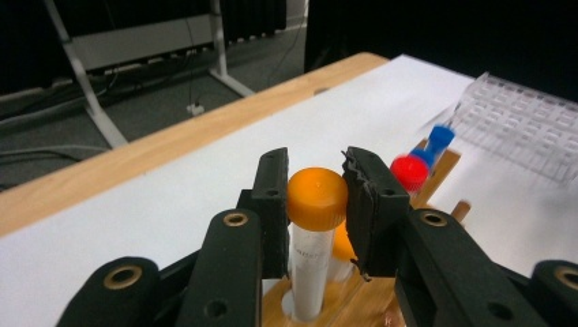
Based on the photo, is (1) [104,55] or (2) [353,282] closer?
(2) [353,282]

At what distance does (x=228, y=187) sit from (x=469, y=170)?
0.302 meters

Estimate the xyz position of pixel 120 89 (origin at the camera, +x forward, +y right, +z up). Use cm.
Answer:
(175.0, -100.1, 44.5)

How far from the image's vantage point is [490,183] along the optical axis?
35.9 cm

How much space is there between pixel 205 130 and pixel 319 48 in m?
1.297

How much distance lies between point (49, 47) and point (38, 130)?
52.9cm

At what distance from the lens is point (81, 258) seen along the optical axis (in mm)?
259

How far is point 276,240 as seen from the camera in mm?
80

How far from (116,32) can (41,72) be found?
0.593m

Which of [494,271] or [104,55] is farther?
[104,55]

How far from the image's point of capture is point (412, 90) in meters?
0.542

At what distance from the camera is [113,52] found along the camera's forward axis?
146.4 cm

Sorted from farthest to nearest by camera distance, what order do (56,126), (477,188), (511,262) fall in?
1. (56,126)
2. (477,188)
3. (511,262)

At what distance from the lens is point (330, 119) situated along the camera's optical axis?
45.4 cm

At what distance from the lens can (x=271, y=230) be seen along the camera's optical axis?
0.261 feet

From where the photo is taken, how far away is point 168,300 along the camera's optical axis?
64 millimetres

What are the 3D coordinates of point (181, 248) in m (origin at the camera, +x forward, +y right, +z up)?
(0.272, -0.099, -0.078)
